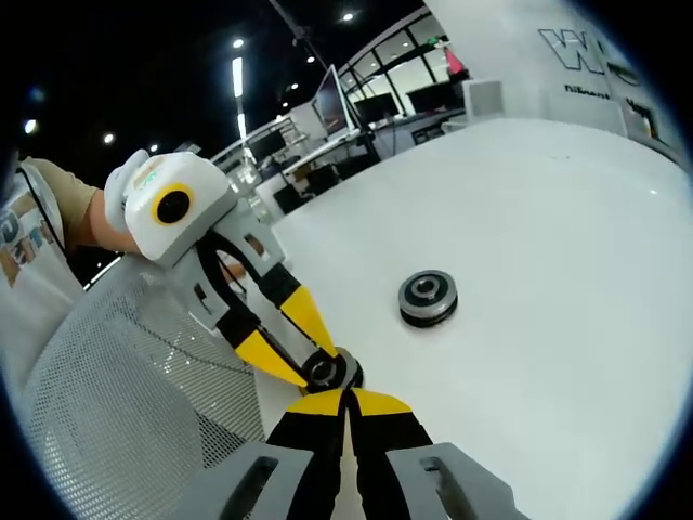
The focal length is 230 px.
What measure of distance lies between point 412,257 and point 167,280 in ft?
0.707

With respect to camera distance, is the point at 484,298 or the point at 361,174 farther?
the point at 361,174

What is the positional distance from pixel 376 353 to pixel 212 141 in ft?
15.175

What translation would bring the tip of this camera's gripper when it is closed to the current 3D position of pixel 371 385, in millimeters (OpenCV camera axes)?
(11, 7, 8)

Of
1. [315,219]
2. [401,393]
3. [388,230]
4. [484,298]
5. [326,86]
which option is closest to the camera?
[401,393]

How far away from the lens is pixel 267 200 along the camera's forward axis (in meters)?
3.067

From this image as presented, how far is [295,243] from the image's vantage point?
377 millimetres

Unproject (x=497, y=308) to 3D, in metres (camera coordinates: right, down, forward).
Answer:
(0.102, 0.022, 0.132)

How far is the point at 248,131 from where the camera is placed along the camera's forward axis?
3.539m

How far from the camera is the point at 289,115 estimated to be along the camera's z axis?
11.728ft

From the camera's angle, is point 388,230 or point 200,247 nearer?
point 200,247

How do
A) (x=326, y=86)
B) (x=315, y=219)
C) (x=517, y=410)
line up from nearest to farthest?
(x=517, y=410) → (x=315, y=219) → (x=326, y=86)

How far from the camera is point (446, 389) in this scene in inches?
4.34

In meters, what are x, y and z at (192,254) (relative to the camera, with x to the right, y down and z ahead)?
(-0.114, -0.016, 0.138)

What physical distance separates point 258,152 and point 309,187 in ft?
3.067

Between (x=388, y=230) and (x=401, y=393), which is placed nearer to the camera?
(x=401, y=393)

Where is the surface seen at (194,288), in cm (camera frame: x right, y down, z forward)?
(-10.7, 0.8, 13.3)

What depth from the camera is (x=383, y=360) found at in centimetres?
14.5

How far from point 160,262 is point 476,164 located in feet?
1.550

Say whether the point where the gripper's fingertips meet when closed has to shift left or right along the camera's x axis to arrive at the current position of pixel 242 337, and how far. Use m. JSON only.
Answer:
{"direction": "left", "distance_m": 0.069}

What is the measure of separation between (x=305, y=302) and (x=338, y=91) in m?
0.669

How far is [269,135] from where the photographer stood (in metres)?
2.632

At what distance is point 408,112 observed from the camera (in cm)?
267.0

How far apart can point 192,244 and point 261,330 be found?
82 mm

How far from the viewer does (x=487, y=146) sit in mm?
404

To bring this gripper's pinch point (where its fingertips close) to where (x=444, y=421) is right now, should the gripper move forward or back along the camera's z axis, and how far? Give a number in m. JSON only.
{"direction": "back", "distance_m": 0.029}

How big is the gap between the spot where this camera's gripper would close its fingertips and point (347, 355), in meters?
0.019
